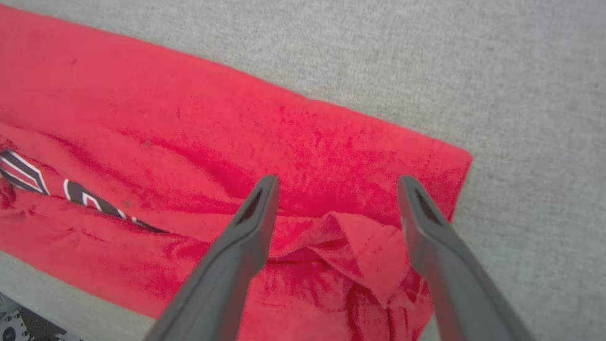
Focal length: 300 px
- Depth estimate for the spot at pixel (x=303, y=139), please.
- The camera is 159 millimeters from the spot at pixel (x=303, y=139).
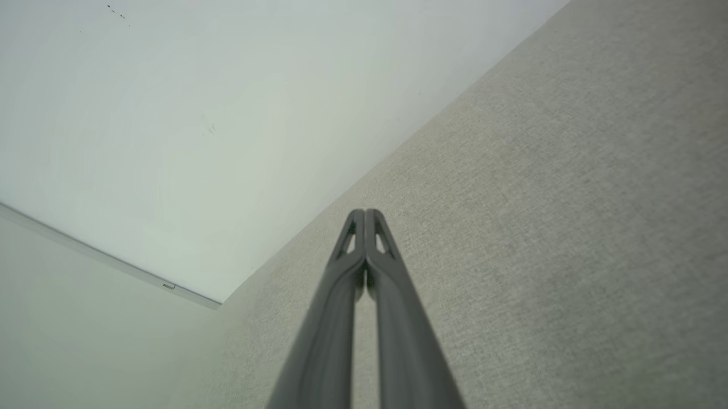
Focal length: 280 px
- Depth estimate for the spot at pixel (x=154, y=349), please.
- The camera is 835 millimeters from the spot at pixel (x=154, y=349).
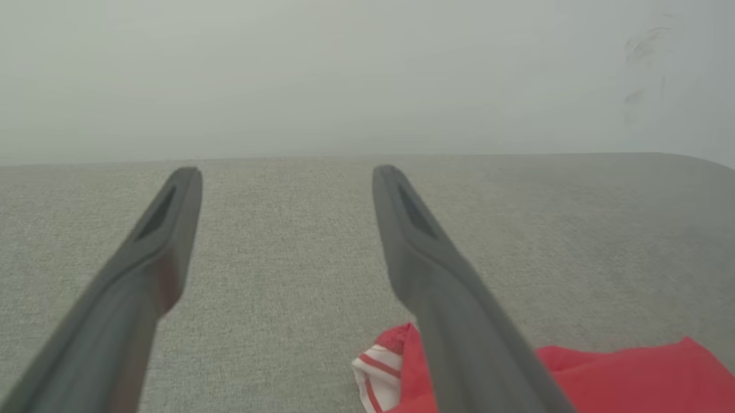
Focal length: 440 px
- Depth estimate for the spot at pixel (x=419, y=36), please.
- The camera is 644 millimeters from the spot at pixel (x=419, y=36).
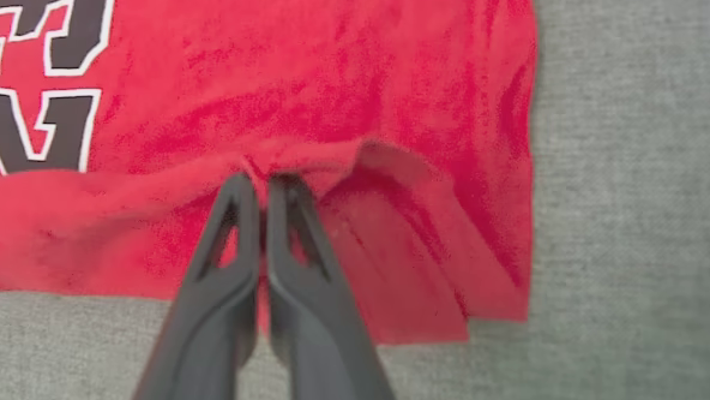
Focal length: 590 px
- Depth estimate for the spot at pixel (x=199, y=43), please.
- The camera is 183 millimeters from the spot at pixel (x=199, y=43).
